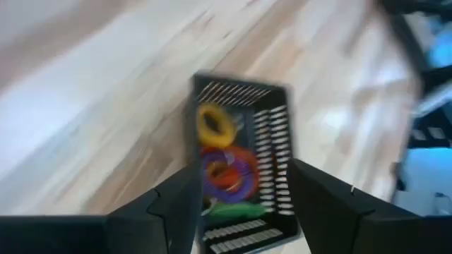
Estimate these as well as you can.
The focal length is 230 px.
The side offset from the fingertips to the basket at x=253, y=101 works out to 1.8 centimetres right.
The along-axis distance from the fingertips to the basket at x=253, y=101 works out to 15.7 centimetres.
